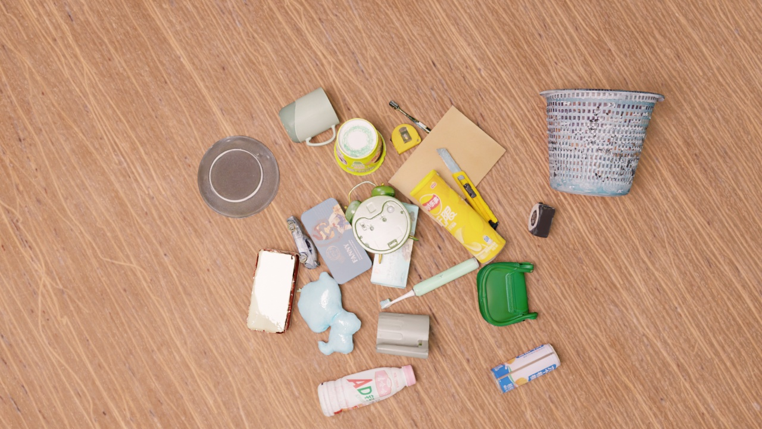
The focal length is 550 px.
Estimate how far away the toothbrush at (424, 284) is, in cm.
114.4
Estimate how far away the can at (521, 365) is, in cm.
111.8
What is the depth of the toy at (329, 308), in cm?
113.2
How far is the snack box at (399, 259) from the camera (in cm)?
113.6
